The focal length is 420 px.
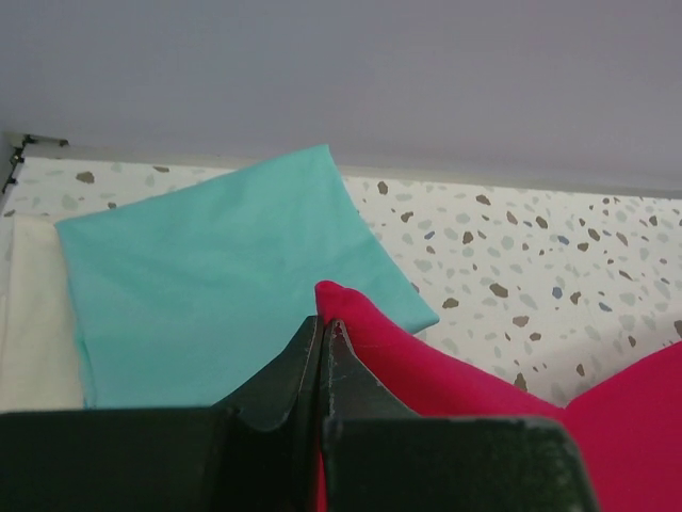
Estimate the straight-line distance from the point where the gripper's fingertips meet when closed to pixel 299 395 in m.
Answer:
0.067

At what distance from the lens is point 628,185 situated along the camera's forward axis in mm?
586

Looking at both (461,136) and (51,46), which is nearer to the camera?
(51,46)

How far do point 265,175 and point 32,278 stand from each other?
0.205 meters

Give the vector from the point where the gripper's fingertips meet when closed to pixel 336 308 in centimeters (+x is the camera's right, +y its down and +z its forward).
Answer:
(0.4, -0.6, 0.6)

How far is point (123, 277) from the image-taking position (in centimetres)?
30.3

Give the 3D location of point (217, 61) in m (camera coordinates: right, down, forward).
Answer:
(-0.123, -0.188, 0.391)

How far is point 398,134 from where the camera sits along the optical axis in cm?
48.7

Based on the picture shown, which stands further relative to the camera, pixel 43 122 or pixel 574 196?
pixel 574 196

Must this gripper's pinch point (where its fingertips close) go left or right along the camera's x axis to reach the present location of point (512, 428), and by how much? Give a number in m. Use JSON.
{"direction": "right", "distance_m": 0.021}

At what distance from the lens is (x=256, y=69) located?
402mm

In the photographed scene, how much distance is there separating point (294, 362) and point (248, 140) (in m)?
0.418

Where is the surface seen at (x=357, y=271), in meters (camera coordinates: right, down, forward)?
(0.008, 0.010, 0.341)

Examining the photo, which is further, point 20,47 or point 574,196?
point 574,196

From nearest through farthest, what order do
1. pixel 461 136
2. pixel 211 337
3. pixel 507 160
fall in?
pixel 211 337
pixel 461 136
pixel 507 160

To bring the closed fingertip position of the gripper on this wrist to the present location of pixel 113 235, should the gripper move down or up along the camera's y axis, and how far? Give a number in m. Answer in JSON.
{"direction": "up", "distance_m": 0.044}

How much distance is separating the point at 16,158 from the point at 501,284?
1.779 feet

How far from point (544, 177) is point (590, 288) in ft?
0.560

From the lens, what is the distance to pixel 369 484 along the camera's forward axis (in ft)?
0.099

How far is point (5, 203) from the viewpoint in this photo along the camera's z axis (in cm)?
39.9

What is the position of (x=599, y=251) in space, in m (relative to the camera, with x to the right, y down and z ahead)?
(0.308, -0.010, 0.504)

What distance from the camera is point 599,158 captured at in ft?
1.808

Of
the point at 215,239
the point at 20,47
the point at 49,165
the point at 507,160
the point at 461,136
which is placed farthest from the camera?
the point at 507,160

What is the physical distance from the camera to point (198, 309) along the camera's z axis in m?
0.289

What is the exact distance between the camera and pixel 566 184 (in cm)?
56.2

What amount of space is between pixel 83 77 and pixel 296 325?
0.327 meters

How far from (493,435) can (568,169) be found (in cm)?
62.1
